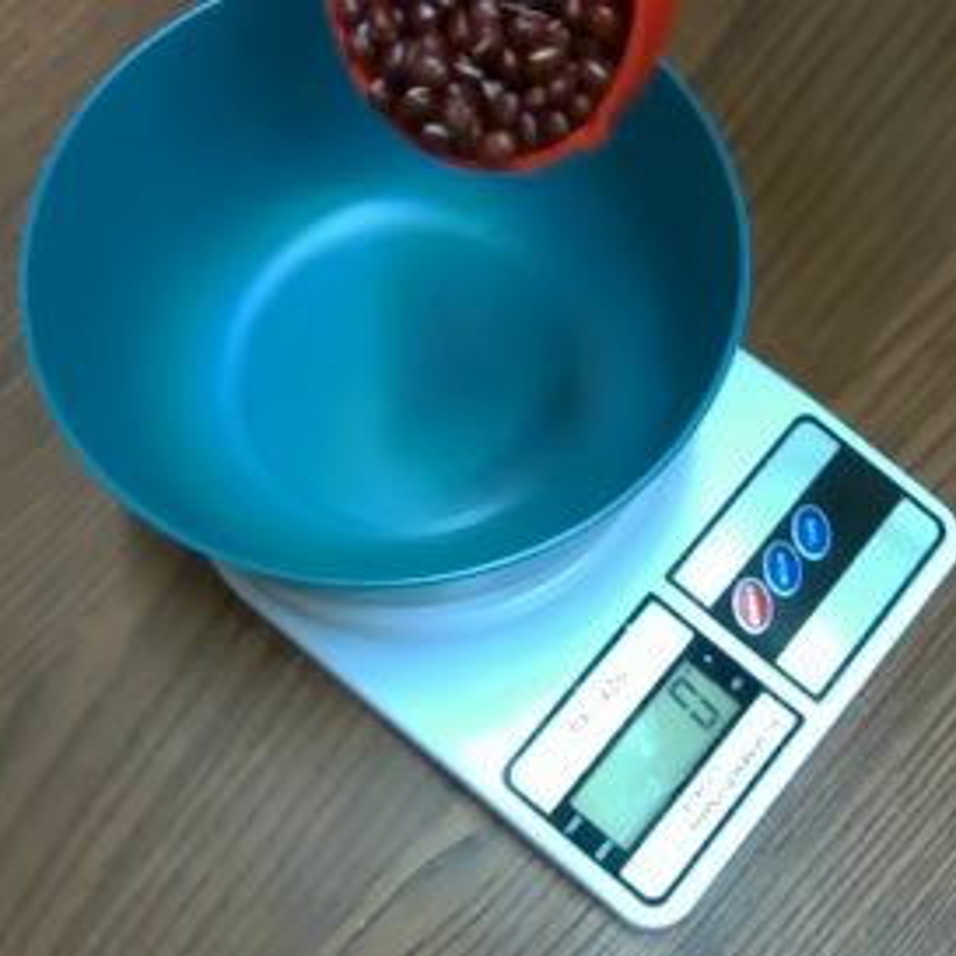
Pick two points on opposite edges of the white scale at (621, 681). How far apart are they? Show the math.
True size ≈ 15.0 cm
Opposite edges: (439, 760), (770, 371)
Size in pixels = sqrt((770 - 439)^2 + (760 - 371)^2) = 511 px
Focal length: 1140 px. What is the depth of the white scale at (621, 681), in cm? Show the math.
Depth = focal length * true size / size in pixels = 1140 * 15.0 / 511 = 33.5 cm
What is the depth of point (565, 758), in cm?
30.7
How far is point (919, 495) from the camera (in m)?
0.334
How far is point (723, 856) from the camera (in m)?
0.305
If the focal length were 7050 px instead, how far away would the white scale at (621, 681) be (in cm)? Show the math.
Depth = focal length * true size / size in pixels = 7050 * 15.0 / 511 = 206.9 cm
